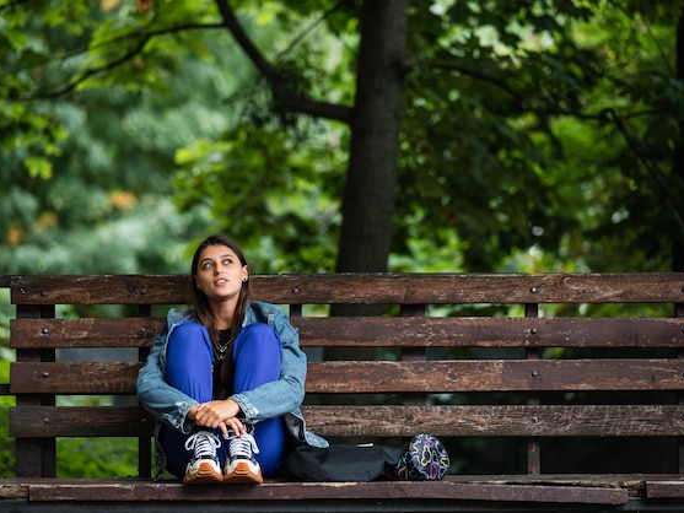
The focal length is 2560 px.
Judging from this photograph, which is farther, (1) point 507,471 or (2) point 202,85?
(2) point 202,85

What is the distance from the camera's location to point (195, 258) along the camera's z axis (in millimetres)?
10647

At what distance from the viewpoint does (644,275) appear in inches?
448

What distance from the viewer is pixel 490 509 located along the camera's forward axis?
9814 millimetres

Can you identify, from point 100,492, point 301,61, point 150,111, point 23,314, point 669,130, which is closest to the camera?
point 100,492

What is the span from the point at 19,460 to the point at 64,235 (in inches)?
1090

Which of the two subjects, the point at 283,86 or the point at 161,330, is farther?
the point at 283,86

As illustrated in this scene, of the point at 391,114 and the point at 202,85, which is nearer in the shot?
the point at 391,114

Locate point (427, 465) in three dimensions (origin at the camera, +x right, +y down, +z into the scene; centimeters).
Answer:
(33, 81, 988)

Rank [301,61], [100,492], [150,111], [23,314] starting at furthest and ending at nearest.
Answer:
1. [150,111]
2. [301,61]
3. [23,314]
4. [100,492]

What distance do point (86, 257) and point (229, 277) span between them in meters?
27.0

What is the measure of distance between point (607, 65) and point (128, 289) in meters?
6.71

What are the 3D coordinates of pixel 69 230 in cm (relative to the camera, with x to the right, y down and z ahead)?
(-419, -41, 3940)

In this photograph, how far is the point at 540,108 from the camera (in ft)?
49.3

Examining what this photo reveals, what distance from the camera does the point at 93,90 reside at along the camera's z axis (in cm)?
3862

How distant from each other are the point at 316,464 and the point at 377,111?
16.7 feet

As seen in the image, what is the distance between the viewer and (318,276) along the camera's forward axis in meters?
11.2

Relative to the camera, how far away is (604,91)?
17598 mm

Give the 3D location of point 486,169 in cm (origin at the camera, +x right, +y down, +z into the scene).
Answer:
(98, -58, 1725)

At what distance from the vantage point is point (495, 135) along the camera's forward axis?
1699 centimetres

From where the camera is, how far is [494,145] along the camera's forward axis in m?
18.3

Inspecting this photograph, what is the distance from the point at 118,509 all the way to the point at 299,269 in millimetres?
10485

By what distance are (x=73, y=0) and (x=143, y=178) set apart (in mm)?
22493
